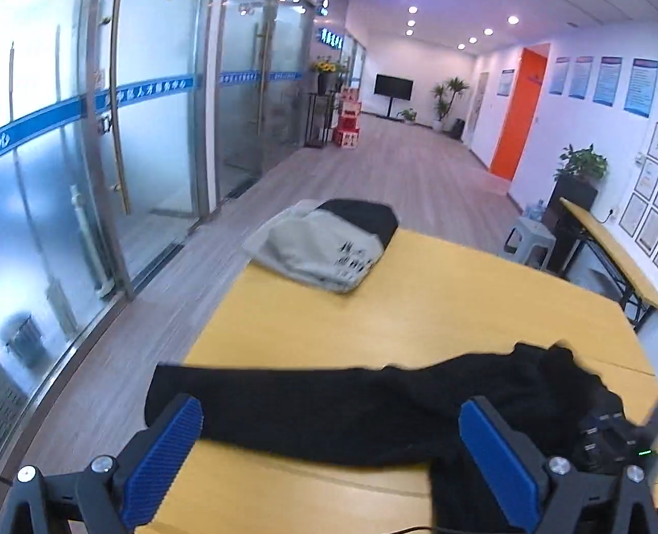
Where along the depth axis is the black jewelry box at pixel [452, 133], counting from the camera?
Can't see any black jewelry box.

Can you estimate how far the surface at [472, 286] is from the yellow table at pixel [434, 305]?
6.9 in.

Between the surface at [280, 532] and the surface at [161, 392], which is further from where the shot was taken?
The surface at [161, 392].

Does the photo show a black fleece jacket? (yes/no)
Yes.

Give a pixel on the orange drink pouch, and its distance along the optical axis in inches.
Not in this picture.

